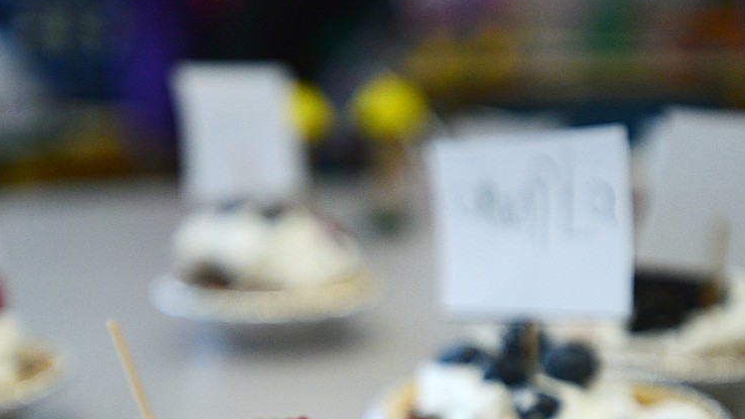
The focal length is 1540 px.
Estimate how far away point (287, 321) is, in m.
0.467
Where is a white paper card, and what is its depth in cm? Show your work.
Location: (534, 224)
Edge pixels: (438, 219), (631, 231)
Span in the image = √((631 − 438)² + (231 − 219)²) = 193 px
Actual span ≈ 4.5 cm
Distance from the camera = focal length × actual span / span in the image = 1540 × 4.5 / 193 = 35.9 cm
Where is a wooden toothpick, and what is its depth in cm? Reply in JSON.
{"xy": [140, 396], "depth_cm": 30.4}
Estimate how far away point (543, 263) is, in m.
0.354
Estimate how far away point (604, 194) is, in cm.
33.7
